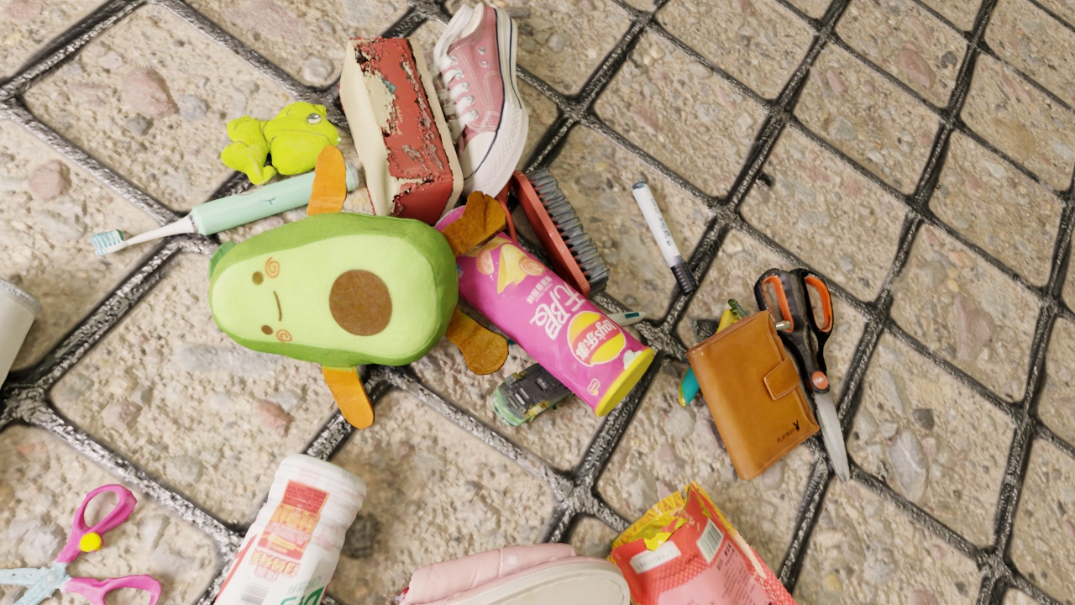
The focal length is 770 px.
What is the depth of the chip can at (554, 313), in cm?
66.1
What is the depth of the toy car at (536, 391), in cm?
67.0
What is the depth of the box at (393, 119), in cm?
70.1
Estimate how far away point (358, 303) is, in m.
0.57
